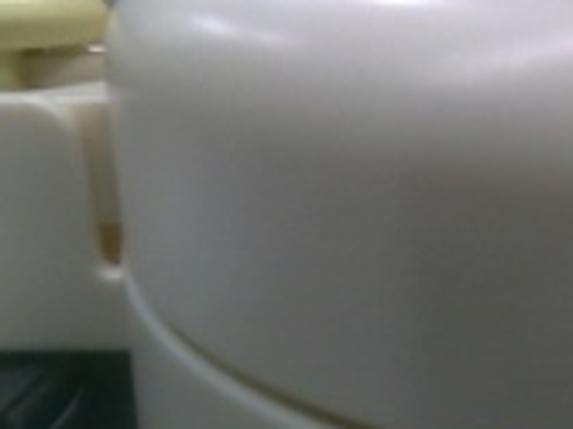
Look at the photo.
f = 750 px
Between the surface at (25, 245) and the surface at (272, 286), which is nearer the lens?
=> surface at (272, 286)
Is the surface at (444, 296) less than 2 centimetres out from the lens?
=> no
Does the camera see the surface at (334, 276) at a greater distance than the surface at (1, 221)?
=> no
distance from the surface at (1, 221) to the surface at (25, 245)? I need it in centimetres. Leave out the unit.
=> 0.3
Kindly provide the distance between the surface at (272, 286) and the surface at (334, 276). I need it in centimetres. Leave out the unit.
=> 0.5
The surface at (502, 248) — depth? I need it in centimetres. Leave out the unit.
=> 4.1
